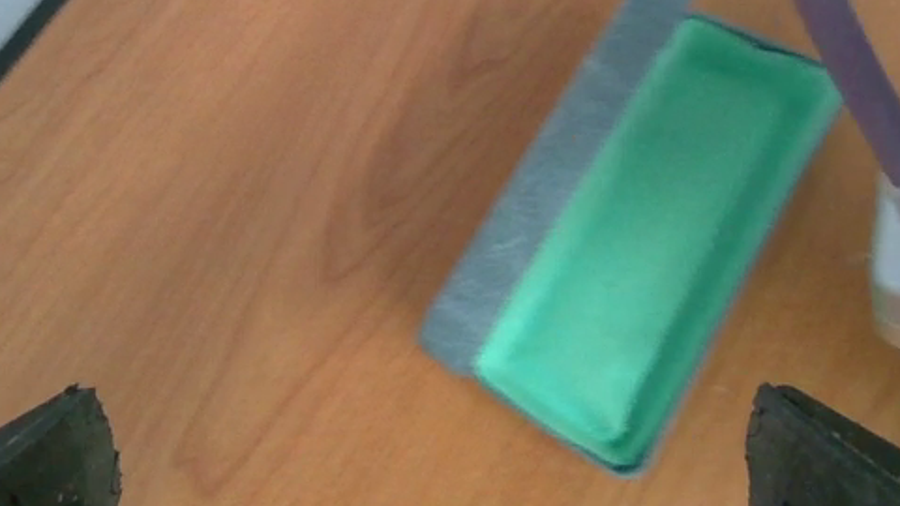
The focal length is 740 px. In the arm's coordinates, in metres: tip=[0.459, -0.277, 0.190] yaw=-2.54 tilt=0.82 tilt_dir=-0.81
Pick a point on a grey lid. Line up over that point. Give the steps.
Grey lid: at (572, 156)
Spot straight below the gripper: (513, 447)
Gap right in the image ≈ 0.026 m
Gap up in the image ≈ 0.075 m
Image right, in the arm's axes = (cos(yaw), sin(yaw)) = (cos(-2.54), sin(-2.54)) = (-0.824, -0.566)
Image up, in the arm's axes = (-sin(yaw), cos(yaw)) = (0.566, -0.824)
Move = gap right * image right + gap up * image up = 0.026 * (-0.824, -0.566) + 0.075 * (0.566, -0.824) = (0.021, -0.077) m
Goal = tip + move = (0.459, -0.277) + (0.021, -0.077) = (0.480, -0.354) m
Distance to move = sqrt(0.021^2 + (-0.077)^2) = 0.080 m
Lined up before moving (within 0.02 m)? 0.080 >= 0.02, so no
